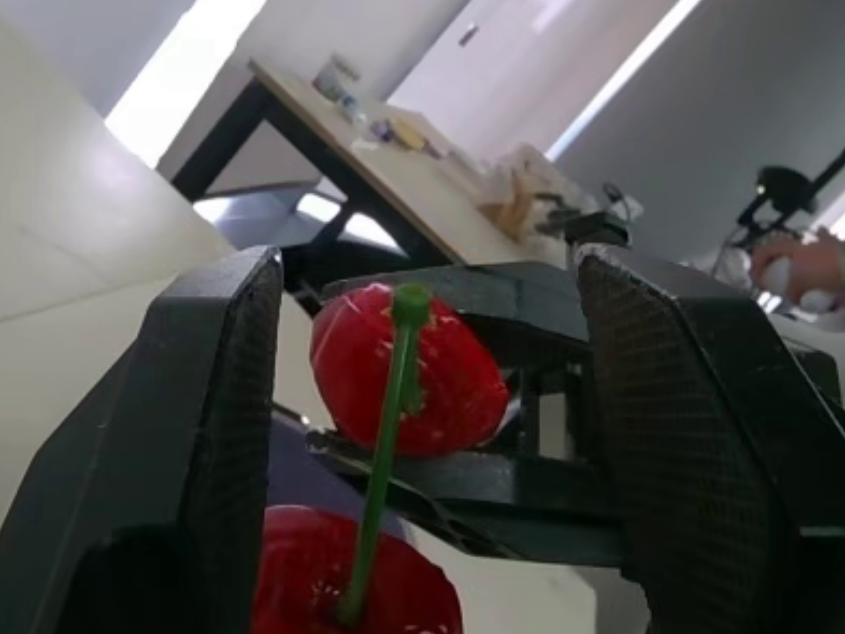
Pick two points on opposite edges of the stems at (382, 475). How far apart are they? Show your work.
Real size ≈ 4.1 cm
Edge pixels: (355, 626), (418, 285)
Apparent size = √((418 - 355)² + (626 - 285)²) = 347 px
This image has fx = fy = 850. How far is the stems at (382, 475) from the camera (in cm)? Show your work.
Depth = focal length × real size / apparent size = 850 × 4.1 / 347 = 10.0 cm
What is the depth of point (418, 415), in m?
0.110
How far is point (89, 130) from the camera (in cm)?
71.2
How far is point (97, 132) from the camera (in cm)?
71.9
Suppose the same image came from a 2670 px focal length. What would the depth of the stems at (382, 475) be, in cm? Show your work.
Depth = focal length × real size / apparent size = 2670 × 4.1 / 347 = 31.5 cm
